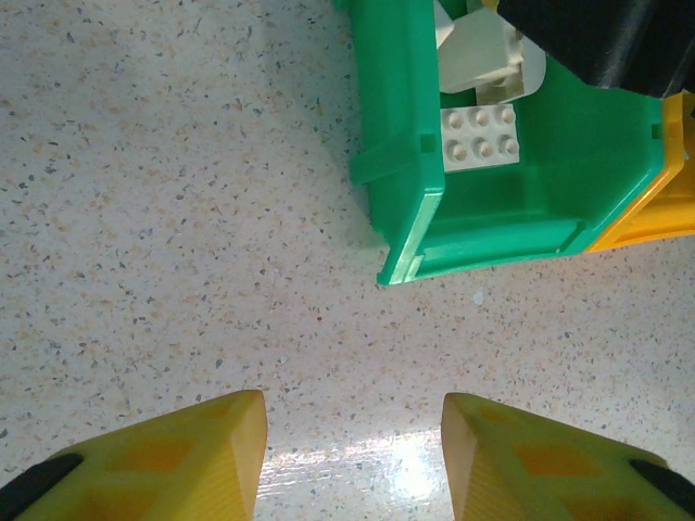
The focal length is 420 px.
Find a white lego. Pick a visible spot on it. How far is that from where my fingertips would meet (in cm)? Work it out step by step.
Where the fingertips would meet: at (353, 415), depth ≈ 9.3 cm
White lego: at (479, 135), depth ≈ 22.0 cm
Ahead = object depth - fingertip depth = 22.0 - 9.3 = 12.7 cm
Right of the fingertips ≈ 6.8 cm
Down from the fingertips ≈ -9.9 cm
Total distance = sqrt(ahead^2 + right^2 + down^2) = sqrt(12.7^2 + 6.8^2 + (-9.9)^2) = 17.5 cm
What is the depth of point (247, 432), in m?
0.079
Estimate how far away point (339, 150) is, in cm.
22.0
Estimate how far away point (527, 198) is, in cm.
25.0
